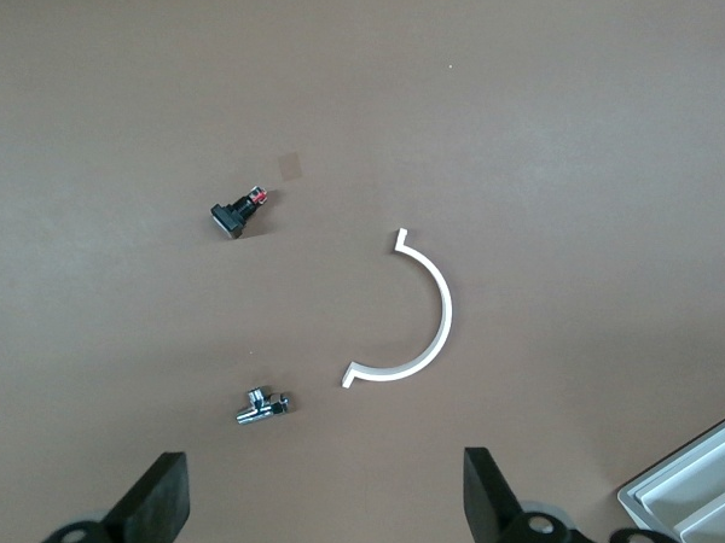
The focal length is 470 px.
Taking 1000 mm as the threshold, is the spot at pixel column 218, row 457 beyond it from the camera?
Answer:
No
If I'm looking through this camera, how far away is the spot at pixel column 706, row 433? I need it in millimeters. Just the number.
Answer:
558
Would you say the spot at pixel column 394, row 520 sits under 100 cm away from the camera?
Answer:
Yes
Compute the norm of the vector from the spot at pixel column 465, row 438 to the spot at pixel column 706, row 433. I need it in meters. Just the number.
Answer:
0.289
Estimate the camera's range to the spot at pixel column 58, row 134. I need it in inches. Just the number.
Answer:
21.5
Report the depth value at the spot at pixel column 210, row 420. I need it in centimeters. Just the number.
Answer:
56.2
